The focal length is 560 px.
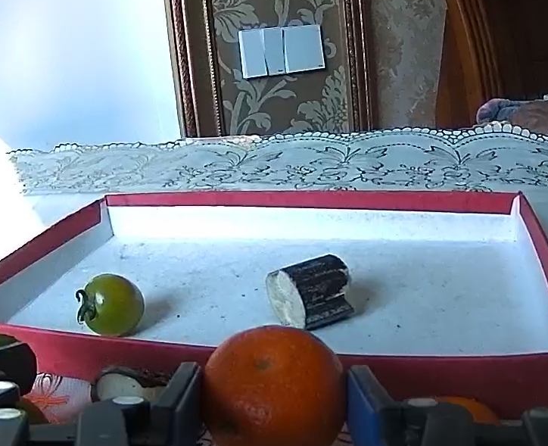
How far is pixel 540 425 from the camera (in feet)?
0.26

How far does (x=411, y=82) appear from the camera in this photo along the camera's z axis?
1258 millimetres

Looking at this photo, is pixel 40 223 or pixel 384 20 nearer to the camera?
pixel 40 223

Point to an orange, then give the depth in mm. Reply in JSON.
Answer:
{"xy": [273, 397], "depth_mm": 126}

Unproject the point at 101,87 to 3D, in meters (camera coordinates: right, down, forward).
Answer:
(-0.304, -0.240, 0.945)

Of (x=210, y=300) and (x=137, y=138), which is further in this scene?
(x=137, y=138)

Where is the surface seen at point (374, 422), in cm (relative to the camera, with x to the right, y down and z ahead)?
(1.9, 3.8, 10.3)

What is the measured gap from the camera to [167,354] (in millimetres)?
226

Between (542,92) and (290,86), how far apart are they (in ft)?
2.26

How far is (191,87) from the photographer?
960 mm

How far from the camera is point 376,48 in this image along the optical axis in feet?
3.90

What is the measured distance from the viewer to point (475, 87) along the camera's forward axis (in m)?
1.18

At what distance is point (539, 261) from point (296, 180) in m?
0.29

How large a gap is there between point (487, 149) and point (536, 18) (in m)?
0.94

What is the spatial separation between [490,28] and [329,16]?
0.41 m

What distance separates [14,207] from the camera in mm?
552

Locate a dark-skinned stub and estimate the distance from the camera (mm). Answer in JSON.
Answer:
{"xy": [312, 291], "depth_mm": 270}

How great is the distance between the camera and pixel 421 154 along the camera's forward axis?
1.930 feet

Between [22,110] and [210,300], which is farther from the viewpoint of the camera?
[22,110]
